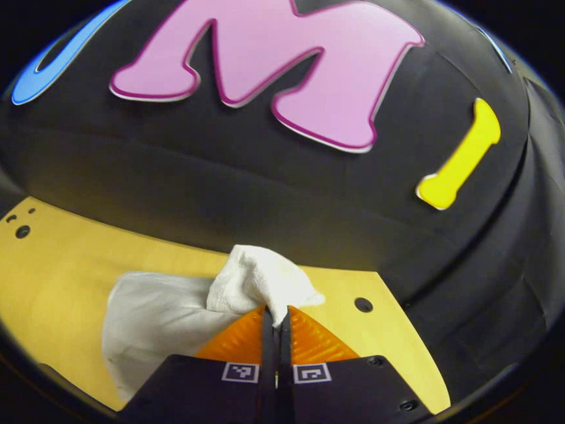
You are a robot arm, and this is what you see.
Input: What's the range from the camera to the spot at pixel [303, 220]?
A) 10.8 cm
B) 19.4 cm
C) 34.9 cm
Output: C)
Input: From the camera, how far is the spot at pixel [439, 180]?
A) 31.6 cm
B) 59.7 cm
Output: A)
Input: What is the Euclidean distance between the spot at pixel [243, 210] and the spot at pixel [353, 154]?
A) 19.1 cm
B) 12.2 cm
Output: A)
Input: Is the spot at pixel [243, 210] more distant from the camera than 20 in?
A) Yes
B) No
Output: B)
